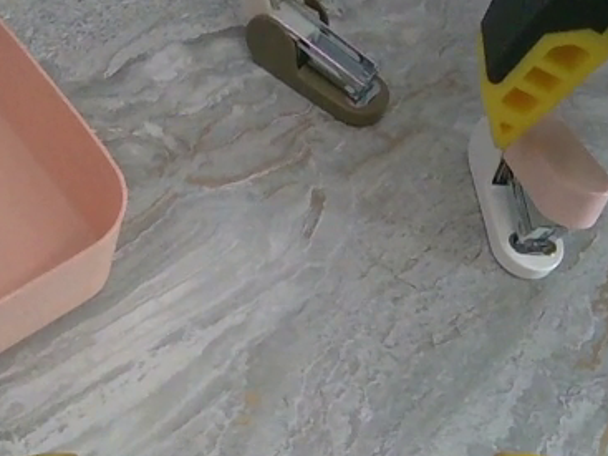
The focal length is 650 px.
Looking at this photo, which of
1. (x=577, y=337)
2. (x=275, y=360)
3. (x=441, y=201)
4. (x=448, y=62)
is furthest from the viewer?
(x=448, y=62)

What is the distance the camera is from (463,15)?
334 mm

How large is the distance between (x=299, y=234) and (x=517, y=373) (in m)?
0.093

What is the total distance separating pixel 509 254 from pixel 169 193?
0.429ft

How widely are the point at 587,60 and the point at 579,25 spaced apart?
1.2 cm

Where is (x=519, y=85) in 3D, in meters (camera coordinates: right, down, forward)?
(0.068, -0.045, 0.209)

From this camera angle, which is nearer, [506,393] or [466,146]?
[506,393]

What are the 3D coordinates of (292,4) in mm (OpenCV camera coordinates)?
(-5, -93, 272)

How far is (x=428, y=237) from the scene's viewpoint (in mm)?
256

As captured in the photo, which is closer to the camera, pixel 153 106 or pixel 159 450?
pixel 159 450

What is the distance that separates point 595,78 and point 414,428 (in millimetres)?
211

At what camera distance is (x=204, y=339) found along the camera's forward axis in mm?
215

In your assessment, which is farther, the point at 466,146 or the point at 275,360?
the point at 466,146

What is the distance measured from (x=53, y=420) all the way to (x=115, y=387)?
0.020 metres

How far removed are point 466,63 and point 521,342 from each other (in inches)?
5.58

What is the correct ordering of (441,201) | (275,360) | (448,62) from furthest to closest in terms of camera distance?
(448,62) → (441,201) → (275,360)

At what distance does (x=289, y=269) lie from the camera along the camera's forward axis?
0.236 metres

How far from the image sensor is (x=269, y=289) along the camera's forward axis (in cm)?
23.0

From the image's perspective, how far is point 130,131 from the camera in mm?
254

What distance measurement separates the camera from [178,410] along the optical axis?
20.1 cm

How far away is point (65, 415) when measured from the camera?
0.193 m

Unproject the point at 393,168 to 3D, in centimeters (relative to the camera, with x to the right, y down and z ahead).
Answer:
(3.7, -2.5, 27.2)

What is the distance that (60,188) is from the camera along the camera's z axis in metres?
0.230
